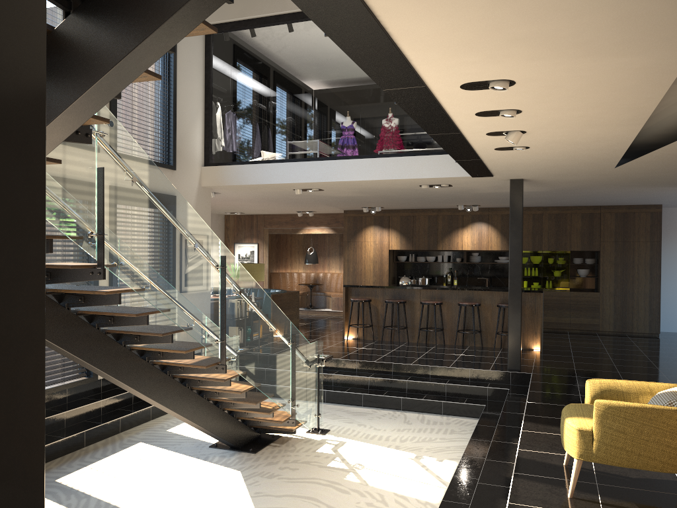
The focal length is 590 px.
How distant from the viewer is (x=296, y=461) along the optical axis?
609 centimetres

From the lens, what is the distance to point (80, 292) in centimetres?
387

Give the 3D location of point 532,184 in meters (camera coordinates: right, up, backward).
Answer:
(2.92, 1.17, -8.82)

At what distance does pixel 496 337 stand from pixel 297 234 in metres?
8.18

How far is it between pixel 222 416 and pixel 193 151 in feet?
15.6

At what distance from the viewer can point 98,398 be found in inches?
282

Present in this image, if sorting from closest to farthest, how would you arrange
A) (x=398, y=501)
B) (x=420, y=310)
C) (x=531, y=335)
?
(x=398, y=501), (x=531, y=335), (x=420, y=310)

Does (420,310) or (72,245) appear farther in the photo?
(420,310)

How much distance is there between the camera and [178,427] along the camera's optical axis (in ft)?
23.7

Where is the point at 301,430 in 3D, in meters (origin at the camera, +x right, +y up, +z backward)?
(-0.45, -2.06, -7.17)

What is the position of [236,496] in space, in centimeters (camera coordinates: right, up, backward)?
(-91, -208, -520)

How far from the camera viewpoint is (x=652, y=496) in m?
3.94

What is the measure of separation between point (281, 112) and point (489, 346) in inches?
1038

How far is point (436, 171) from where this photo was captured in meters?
8.20

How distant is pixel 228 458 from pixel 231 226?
10.8m

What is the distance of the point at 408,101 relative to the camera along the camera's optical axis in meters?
4.10

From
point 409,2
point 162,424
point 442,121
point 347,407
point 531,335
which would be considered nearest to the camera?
point 409,2

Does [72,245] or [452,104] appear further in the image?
[72,245]

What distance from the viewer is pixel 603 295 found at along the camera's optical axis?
12.3 metres

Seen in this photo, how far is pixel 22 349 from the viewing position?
3.08 ft

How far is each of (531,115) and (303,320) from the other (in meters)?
10.3

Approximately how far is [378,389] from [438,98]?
535 cm
